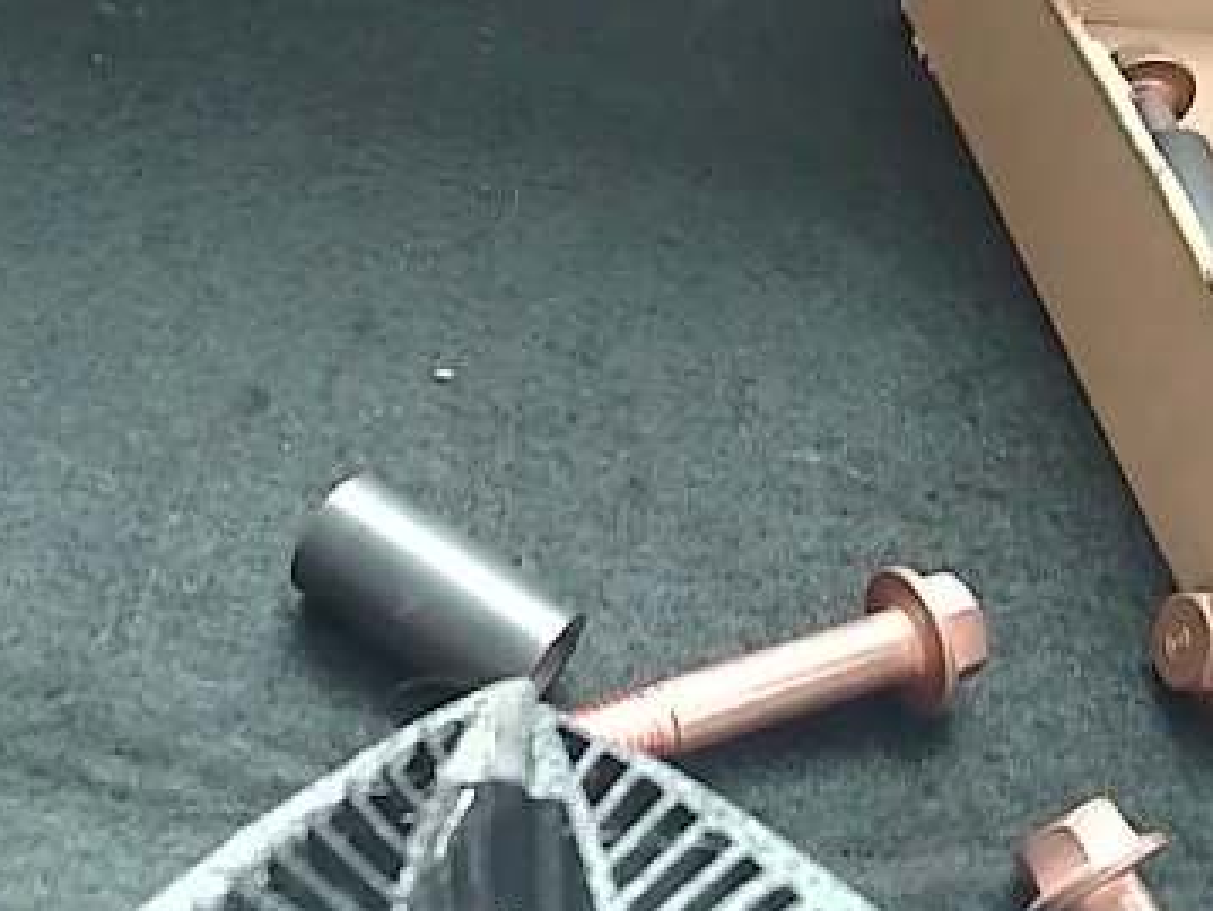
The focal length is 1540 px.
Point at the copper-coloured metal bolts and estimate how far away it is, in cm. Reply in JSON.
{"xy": [777, 679], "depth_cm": 18.8}
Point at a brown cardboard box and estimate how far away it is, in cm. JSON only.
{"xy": [1089, 215], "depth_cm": 24.7}
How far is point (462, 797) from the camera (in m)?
0.122
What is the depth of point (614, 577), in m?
0.200
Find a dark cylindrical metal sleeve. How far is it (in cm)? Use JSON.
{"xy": [432, 584], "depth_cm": 17.9}
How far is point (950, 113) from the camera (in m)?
0.286
